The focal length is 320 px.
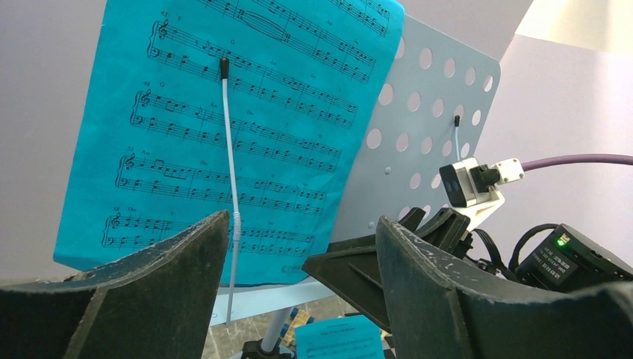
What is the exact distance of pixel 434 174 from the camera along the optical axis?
15.50 inches

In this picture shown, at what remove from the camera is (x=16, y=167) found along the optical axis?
60.8 cm

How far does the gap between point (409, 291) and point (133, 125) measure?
183 mm

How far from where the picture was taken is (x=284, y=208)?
0.272 meters

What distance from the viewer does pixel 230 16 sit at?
7.98 inches

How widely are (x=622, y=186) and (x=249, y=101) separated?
0.824 metres

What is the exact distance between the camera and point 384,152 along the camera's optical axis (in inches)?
12.81

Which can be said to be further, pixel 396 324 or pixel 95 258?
pixel 95 258

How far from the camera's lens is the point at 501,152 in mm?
895

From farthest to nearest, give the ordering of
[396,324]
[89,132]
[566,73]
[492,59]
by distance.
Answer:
[566,73] → [492,59] → [89,132] → [396,324]

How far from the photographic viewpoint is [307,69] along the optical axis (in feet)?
0.793

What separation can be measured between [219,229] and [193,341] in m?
0.043

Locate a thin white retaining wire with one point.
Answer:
[231,172]

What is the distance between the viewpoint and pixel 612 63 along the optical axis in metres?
0.710

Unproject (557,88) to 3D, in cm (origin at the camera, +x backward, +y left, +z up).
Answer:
(-79.4, -60.2, 23.1)

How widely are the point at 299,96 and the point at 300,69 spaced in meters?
0.020

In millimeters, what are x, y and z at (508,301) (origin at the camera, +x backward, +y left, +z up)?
(-48, -29, -18)

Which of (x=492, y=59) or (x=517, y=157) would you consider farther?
(x=517, y=157)
